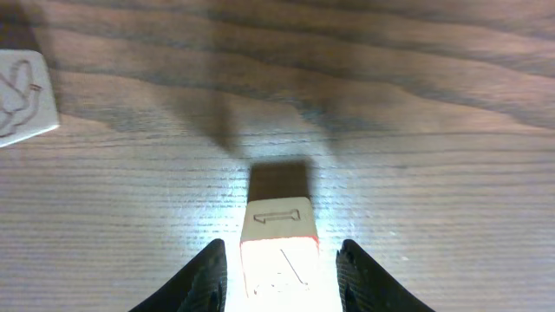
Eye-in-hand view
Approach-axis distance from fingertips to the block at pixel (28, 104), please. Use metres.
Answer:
0.028 m in the pointing direction.
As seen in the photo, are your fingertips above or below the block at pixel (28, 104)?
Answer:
In the photo, the fingertips are below the block at pixel (28, 104).
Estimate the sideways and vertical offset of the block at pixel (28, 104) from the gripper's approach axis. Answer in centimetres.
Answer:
Shift 9.0 cm to the left and 4.5 cm up.
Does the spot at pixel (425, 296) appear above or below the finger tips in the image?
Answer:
The spot at pixel (425, 296) appears below the finger tips in the image.
